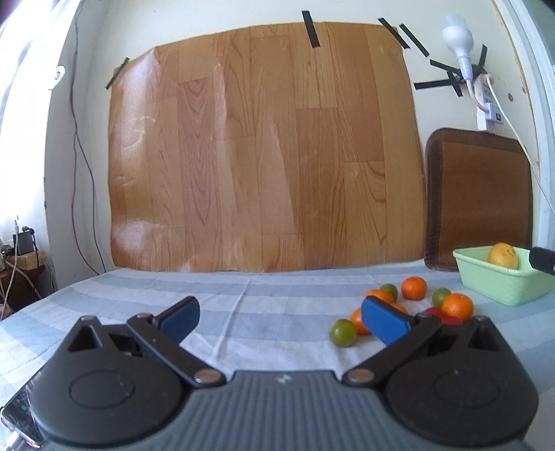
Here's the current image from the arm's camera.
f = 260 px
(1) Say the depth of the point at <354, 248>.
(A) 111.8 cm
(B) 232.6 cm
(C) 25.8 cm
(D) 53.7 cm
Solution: D
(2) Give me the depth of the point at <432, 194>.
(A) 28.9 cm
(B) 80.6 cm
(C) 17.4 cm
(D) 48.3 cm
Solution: D
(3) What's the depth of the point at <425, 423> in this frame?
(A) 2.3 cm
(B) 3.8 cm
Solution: B
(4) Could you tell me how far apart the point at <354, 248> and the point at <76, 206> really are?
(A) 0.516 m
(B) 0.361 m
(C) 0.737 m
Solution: C
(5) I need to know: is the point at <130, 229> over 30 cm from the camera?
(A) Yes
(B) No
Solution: A
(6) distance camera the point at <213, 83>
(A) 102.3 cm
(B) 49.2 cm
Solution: B
